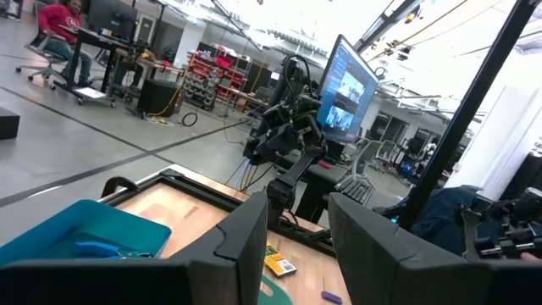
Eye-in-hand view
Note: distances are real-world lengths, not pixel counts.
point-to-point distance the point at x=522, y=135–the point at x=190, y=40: 4.66 metres
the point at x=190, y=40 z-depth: 4.66 metres
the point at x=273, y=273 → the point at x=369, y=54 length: 4.27 metres
